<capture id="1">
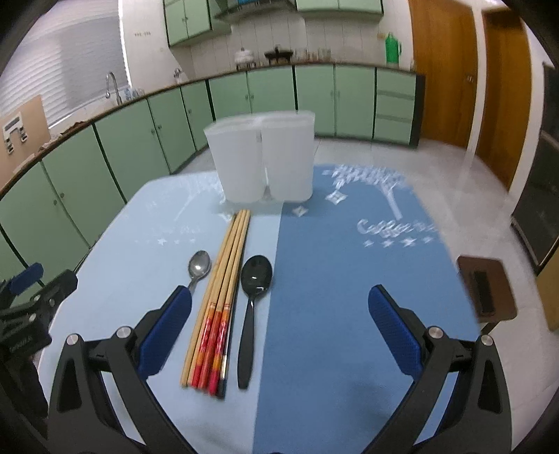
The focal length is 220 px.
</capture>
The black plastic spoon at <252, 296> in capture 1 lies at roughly 20.2 centimetres from the camera.
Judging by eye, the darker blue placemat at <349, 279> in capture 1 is 21.3 centimetres from the camera.
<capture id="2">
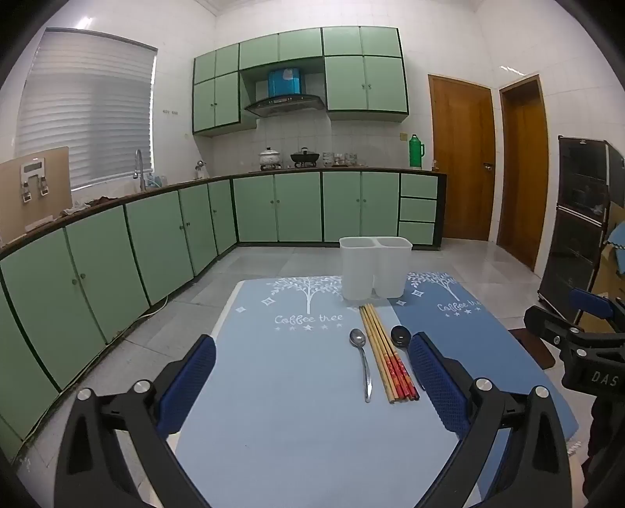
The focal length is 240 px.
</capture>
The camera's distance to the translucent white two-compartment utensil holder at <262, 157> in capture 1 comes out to 28.7 centimetres.
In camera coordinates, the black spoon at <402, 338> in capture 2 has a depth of 37.4 centimetres.
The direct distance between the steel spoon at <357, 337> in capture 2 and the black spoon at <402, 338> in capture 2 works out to 7.8 centimetres.
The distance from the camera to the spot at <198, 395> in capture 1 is 13.3 centimetres.
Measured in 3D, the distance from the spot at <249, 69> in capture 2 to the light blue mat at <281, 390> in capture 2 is 281.6 centimetres.
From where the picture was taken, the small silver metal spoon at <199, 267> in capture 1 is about 23.7 centimetres away.
